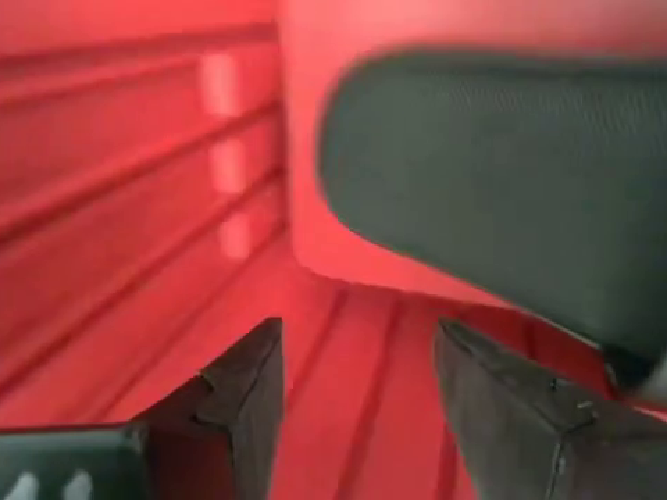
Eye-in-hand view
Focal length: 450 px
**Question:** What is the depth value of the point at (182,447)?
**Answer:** 4.6 centimetres

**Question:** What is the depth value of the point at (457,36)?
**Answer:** 18.2 centimetres

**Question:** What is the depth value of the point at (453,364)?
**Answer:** 9.4 centimetres

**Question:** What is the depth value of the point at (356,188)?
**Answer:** 21.6 centimetres

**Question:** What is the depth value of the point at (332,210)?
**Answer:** 22.8 centimetres

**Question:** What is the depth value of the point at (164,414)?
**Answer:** 6.1 centimetres

